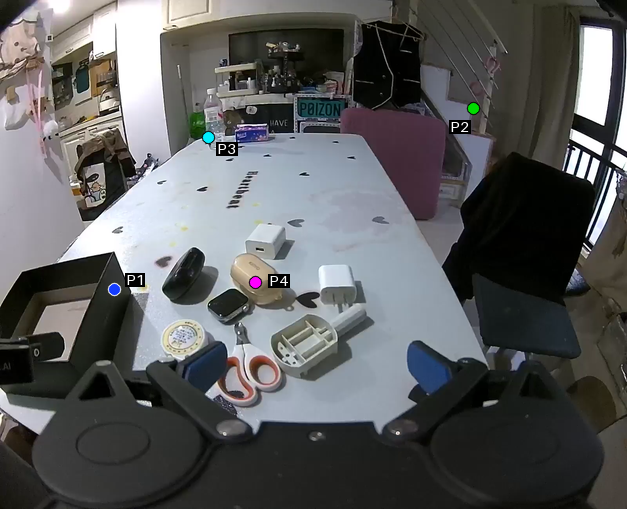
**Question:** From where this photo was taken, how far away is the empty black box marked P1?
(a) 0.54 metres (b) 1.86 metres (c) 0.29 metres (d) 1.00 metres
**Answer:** c

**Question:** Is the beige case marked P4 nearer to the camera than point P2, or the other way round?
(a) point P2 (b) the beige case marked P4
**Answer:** b

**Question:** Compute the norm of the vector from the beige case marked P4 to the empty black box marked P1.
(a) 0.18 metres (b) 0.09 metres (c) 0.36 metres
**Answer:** a

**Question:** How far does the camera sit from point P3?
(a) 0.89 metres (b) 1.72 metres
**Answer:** a

